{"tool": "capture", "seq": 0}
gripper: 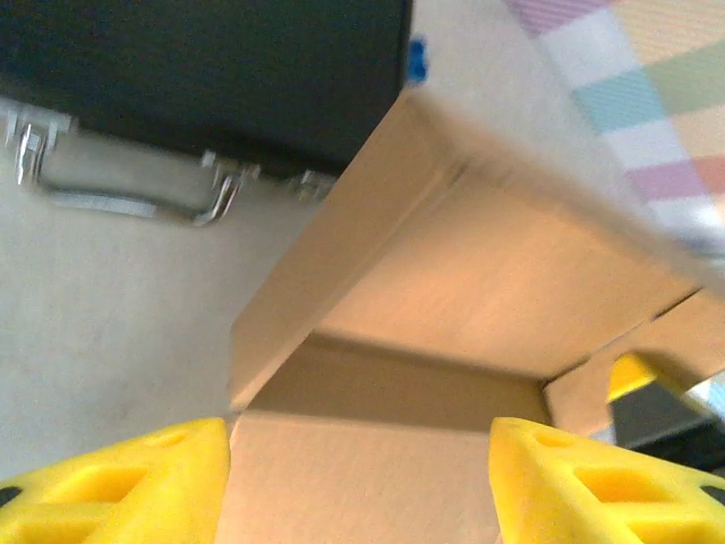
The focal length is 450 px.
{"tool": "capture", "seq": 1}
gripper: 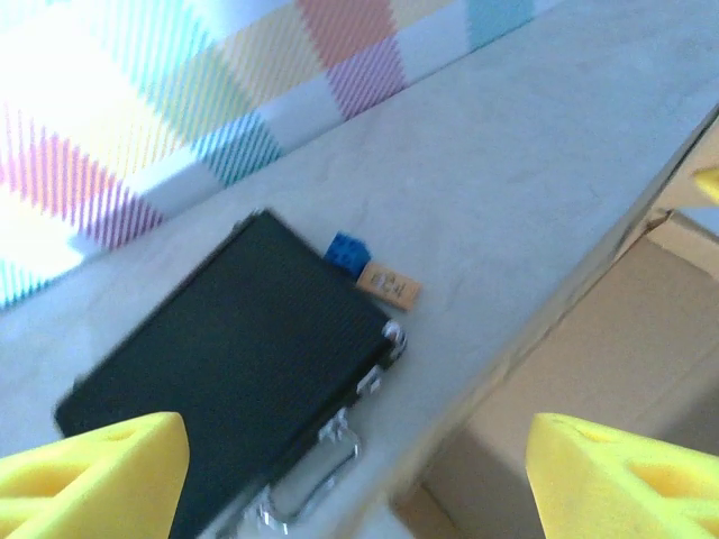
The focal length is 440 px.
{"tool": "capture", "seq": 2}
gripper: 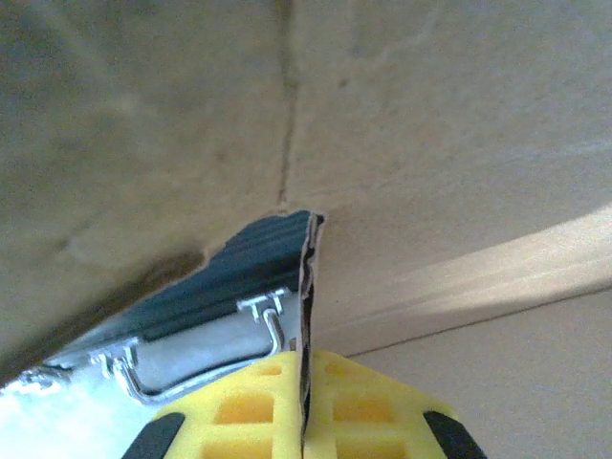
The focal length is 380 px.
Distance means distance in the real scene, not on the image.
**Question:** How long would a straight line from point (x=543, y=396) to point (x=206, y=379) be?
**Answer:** about 0.209 metres

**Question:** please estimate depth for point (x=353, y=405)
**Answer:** about 0.072 metres

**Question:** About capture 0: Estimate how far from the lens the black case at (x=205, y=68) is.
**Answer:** about 0.213 metres

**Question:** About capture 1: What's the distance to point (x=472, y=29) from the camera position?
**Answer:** about 0.518 metres

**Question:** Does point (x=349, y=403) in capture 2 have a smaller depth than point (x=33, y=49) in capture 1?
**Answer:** yes

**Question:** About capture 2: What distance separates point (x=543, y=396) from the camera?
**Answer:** about 0.225 metres

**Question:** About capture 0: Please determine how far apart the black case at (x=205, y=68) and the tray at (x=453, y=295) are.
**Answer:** about 0.177 metres

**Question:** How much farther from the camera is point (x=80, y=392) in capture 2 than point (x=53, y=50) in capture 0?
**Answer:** 0.068 metres

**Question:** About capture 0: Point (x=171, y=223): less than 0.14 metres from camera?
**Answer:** no

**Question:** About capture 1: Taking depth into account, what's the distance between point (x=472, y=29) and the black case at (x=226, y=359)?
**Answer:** about 0.463 metres

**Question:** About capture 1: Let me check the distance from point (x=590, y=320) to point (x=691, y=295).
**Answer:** about 0.089 metres

